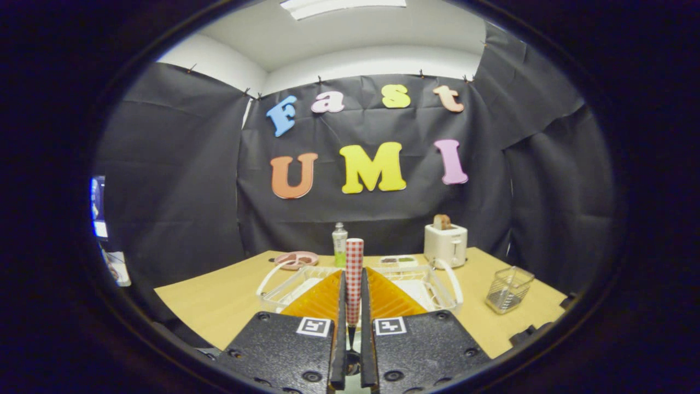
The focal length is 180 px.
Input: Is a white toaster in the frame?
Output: Yes
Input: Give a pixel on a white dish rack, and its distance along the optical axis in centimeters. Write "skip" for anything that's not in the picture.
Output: column 419, row 278, 50.5 cm
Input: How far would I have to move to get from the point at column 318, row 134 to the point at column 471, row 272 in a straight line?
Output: Roughly 114.0 cm
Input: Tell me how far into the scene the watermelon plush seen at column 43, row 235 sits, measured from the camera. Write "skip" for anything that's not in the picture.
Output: skip
